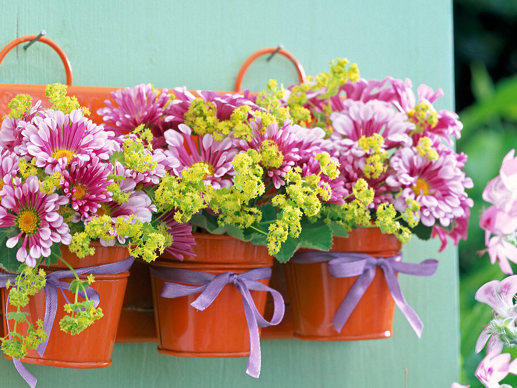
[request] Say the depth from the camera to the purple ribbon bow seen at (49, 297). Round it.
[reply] ~69 centimetres
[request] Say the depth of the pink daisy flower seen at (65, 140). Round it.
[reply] ~67 centimetres
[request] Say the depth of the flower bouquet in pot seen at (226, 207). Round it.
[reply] ~70 centimetres
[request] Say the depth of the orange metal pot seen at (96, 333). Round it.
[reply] ~71 centimetres
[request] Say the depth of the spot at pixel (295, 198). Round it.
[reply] ~69 centimetres
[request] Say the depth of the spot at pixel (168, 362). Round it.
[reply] ~83 centimetres
